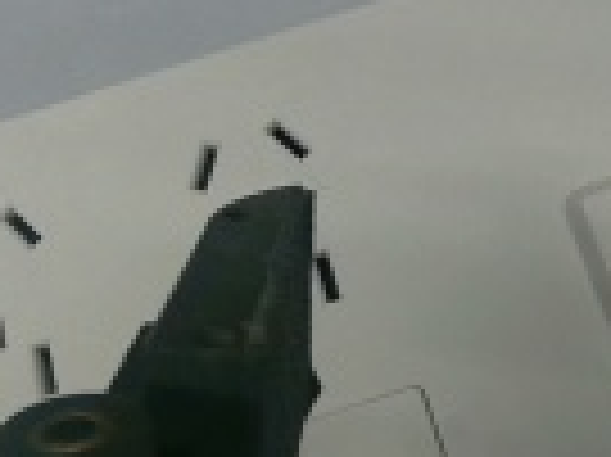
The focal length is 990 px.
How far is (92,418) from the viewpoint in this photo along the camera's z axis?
0.073 meters

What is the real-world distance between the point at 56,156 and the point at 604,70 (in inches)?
3.47

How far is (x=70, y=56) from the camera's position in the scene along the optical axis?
0.647 feet

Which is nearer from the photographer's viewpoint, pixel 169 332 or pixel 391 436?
pixel 169 332

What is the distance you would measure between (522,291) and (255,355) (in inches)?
2.94

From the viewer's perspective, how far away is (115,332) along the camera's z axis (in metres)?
0.151

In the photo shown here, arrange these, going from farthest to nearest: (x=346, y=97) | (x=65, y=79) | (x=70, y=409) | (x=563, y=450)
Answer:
1. (x=65, y=79)
2. (x=346, y=97)
3. (x=563, y=450)
4. (x=70, y=409)

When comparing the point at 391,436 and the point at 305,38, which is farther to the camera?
the point at 305,38

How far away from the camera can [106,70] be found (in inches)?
7.67

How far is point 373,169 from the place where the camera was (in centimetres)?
15.2

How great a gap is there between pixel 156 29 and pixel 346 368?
0.286 feet

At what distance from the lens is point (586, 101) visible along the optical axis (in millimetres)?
149

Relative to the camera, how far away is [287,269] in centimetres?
9.0

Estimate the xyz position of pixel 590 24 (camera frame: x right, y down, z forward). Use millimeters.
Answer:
(46, -33, 153)

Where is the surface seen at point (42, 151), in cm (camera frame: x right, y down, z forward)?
(-4.2, -1.2, 16.3)

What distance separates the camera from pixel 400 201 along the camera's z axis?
149mm

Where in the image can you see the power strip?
(128, 323)

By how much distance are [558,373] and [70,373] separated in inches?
2.82
